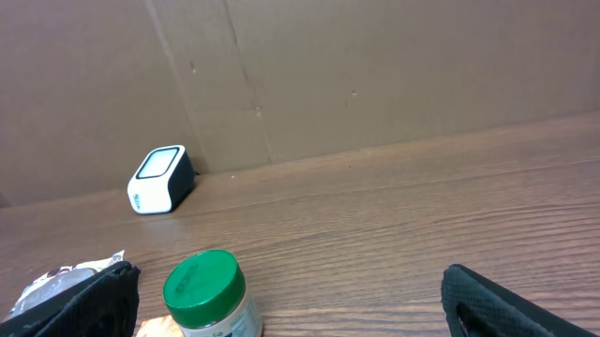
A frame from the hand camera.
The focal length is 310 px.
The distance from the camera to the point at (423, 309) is 28 centimetres.
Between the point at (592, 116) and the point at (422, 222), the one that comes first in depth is the point at (422, 222).
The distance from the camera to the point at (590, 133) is 48 centimetres.
